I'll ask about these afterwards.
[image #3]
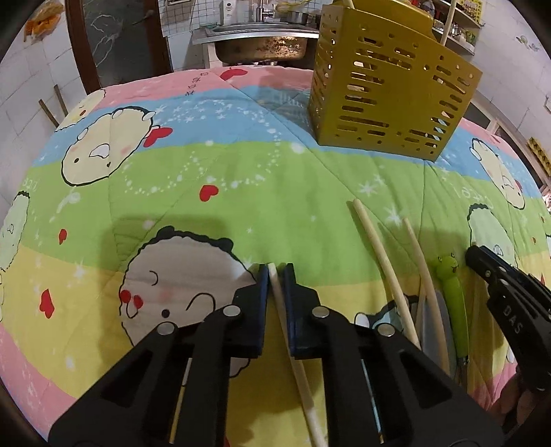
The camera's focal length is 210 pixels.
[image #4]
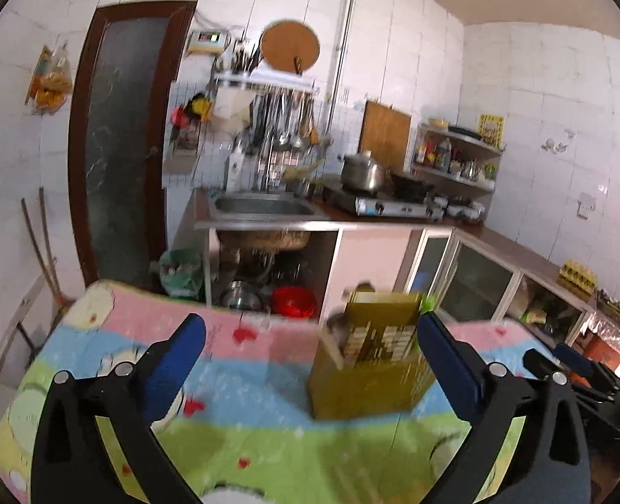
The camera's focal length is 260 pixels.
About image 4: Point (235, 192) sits 133.1 centimeters from the camera.
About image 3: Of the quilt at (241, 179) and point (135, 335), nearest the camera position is point (135, 335).
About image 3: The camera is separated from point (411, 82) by 12.0 centimeters.
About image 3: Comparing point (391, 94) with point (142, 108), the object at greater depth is point (142, 108).
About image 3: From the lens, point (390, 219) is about 14.3 centimeters away.
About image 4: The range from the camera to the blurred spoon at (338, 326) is 29.6 centimeters.
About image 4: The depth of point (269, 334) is 42.3 centimeters.
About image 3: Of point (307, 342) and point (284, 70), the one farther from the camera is point (284, 70).
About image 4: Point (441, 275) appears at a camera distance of 162.6 centimeters.
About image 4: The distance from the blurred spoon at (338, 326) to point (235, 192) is 119.6 centimeters.
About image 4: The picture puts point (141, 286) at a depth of 144.0 centimeters.
